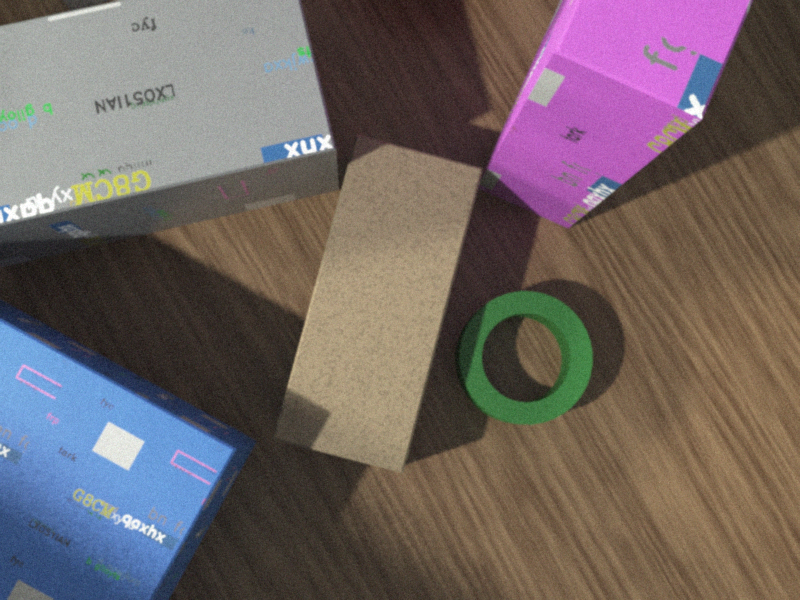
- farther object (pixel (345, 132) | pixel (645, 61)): pixel (345, 132)
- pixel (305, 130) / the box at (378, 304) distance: 0.067 m
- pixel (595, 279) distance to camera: 0.461 m
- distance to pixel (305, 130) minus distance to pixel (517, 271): -0.075 m
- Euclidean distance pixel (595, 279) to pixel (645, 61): 0.184 m
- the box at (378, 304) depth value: 0.415 m
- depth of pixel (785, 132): 0.468 m
